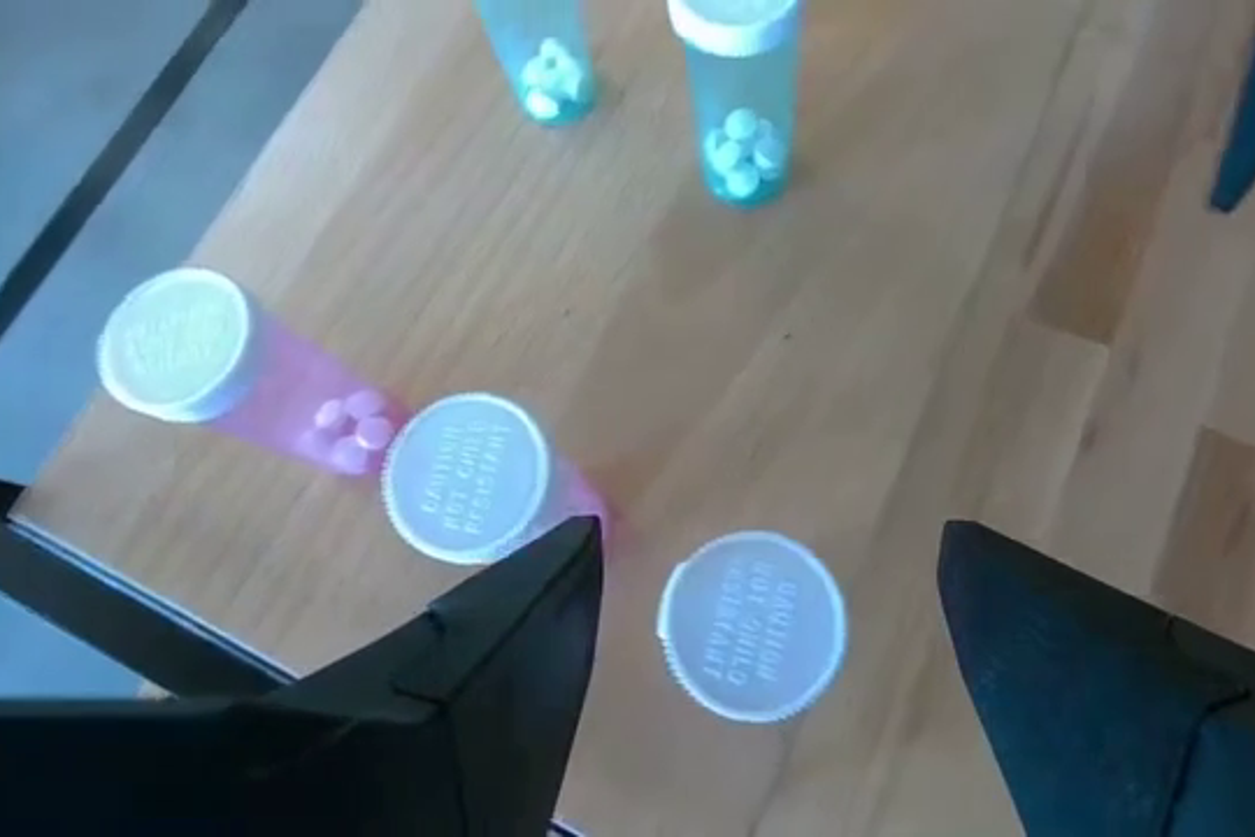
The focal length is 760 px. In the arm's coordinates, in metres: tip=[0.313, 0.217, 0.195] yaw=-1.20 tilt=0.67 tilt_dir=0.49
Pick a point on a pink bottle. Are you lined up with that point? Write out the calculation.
Pink bottle: pixel (205, 361)
Spot straight below the gripper: (787, 556)
Offset right in the picture ~ -0.097 m
Offset up in the picture ~ 0.034 m
Picture right, in the arm's axes = (cos(yaw), sin(yaw)) = (cos(-1.20), sin(-1.20)) = (0.362, -0.932)
Picture up, in the arm's axes = (-sin(yaw), cos(yaw)) = (0.932, 0.362)
Move = offset right * picture right + offset up * picture up = -0.097 * (0.362, -0.932) + 0.034 * (0.932, 0.362) = (-0.003, 0.103) m
New position = tip + move = (0.313, 0.217) + (-0.003, 0.103) = (0.310, 0.320) m
Distance to move = sqrt((-0.003)**2 + 0.103**2) = 0.103 m
Lined up (within 0.02 m)? 0.103 >= 0.02, so no
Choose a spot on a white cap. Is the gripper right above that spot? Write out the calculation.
White cap: pixel (751, 619)
Spot straight below the gripper: (787, 556)
Offset right in the picture ~ -0.005 m
Offset up in the picture ~ -0.010 m
Picture right, in the arm's axes = (cos(yaw), sin(yaw)) = (cos(-1.20), sin(-1.20)) = (0.362, -0.932)
Picture up, in the arm's axes = (-sin(yaw), cos(yaw)) = (0.932, 0.362)
Move = offset right * picture right + offset up * picture up = -0.005 * (0.362, -0.932) + (-0.010) * (0.932, 0.362) = (-0.011, 0.001) m
New position = tip + move = (0.313, 0.217) + (-0.011, 0.001) = (0.302, 0.218) m
Distance to move = sqrt((-0.011)**2 + 0.001**2) = 0.011 m
Lined up (within 0.02 m)? 0.011 < 0.02, so yes
